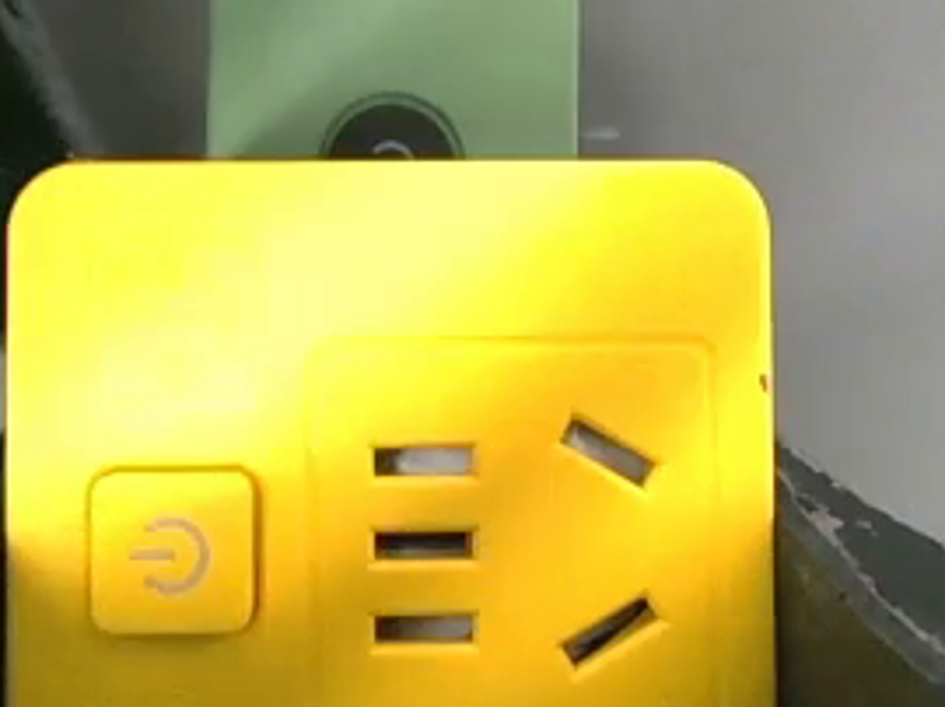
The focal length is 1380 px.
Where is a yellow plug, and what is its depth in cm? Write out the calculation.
Position in the image: (393, 442)
Endpoints: (8, 551), (768, 551)
Apparent size = 768 - 8 = 760 px
Actual size ≈ 5.7 cm
Distance = focal length * actual size / apparent size = 1380 * 5.7 / 760 = 10.3 cm
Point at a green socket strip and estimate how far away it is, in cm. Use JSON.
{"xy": [372, 40], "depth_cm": 16.6}
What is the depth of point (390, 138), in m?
0.165
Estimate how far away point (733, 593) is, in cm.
10.4
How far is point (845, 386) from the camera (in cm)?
21.1
